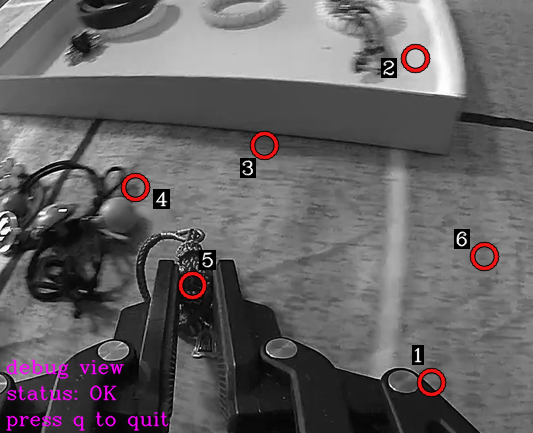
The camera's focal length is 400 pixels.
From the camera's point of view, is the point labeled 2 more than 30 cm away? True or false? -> false
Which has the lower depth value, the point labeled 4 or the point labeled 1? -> the point labeled 1
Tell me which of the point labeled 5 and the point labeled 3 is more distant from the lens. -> the point labeled 3
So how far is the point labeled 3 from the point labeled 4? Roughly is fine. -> about 6 cm
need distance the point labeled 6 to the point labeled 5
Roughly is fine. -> about 11 cm
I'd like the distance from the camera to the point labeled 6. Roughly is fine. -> about 13 cm
